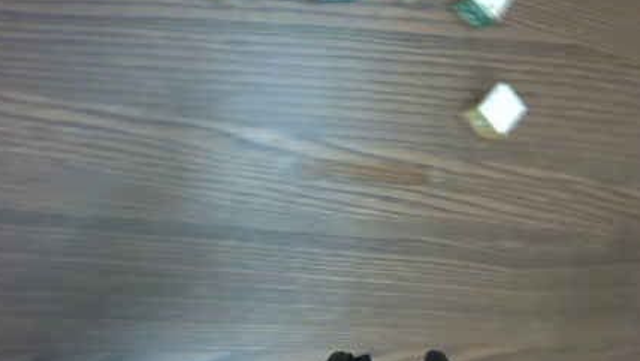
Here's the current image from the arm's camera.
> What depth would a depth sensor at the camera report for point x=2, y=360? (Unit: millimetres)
322
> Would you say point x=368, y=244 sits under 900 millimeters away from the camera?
Yes
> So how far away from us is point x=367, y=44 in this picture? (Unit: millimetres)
379
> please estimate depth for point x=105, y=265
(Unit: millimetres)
336
